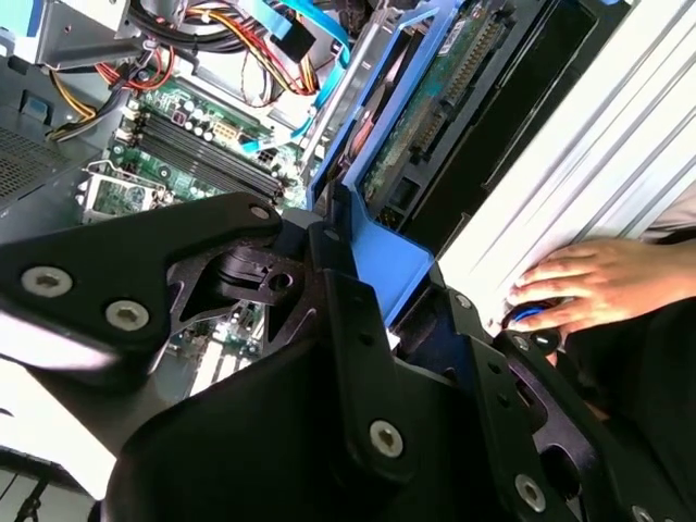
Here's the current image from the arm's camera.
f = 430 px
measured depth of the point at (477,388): 8.6 cm
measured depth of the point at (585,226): 46.5 cm
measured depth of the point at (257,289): 11.0 cm
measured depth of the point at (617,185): 44.2 cm
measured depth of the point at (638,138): 42.0 cm
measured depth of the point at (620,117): 41.0 cm
